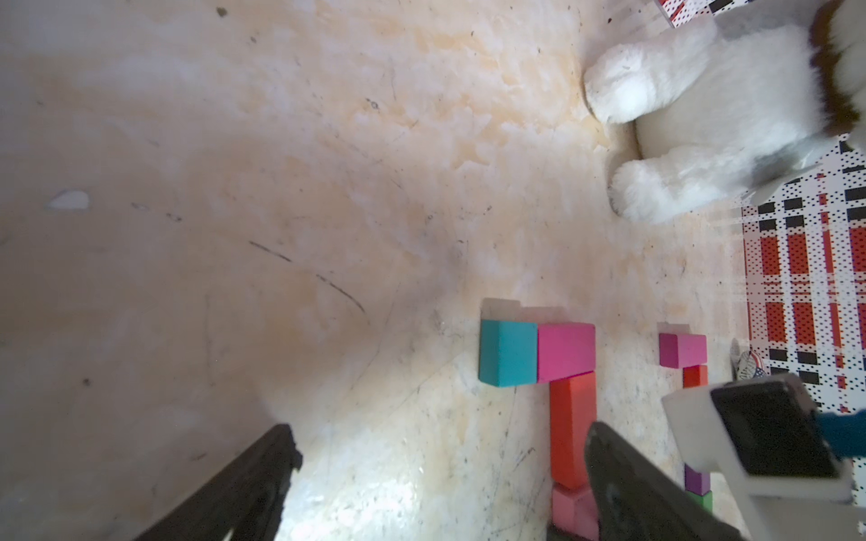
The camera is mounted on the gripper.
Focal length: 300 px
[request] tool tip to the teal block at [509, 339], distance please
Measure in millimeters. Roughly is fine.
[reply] ~69 millimetres
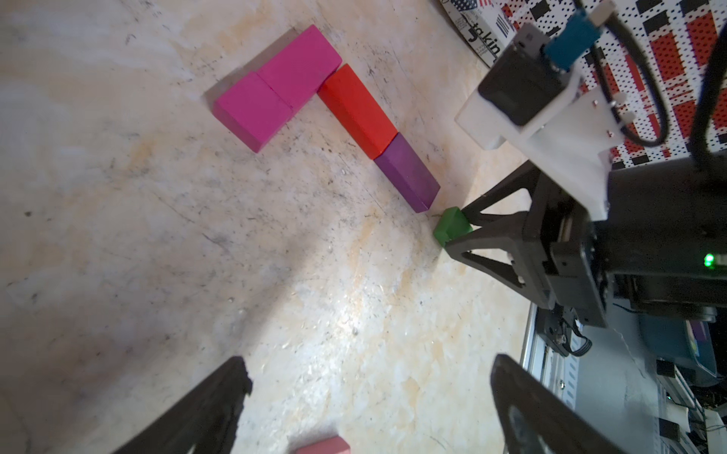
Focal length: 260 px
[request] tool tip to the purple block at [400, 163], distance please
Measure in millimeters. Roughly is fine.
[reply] ~145 millimetres
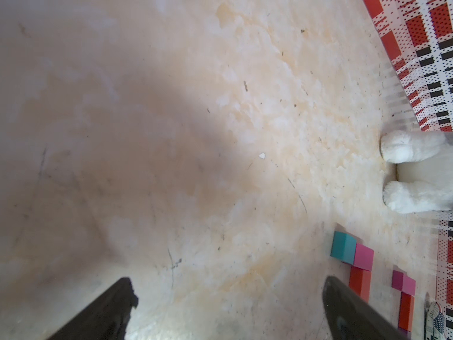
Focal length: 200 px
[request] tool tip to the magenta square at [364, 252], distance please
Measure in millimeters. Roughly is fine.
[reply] ~254 millimetres
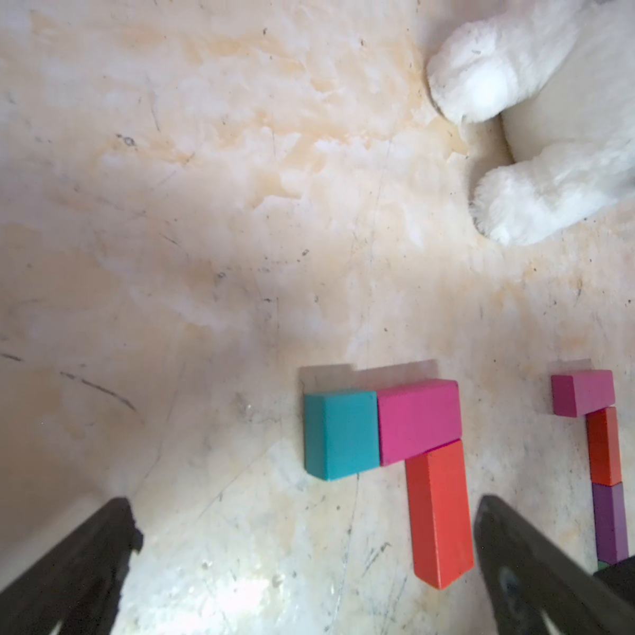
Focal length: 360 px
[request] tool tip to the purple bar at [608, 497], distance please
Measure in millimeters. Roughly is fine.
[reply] ~341 millimetres
